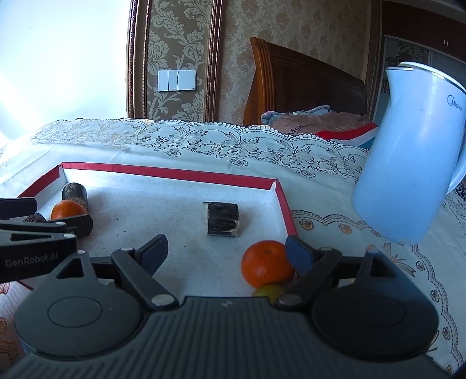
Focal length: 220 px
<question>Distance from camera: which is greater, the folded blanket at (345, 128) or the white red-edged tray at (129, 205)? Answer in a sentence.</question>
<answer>Checking the folded blanket at (345, 128) against the white red-edged tray at (129, 205), the farther from the camera turns out to be the folded blanket.</answer>
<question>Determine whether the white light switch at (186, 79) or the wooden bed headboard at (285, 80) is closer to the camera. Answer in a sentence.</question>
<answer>Looking at the white light switch at (186, 79) and the wooden bed headboard at (285, 80), what sits nearer the lens is the white light switch.</answer>
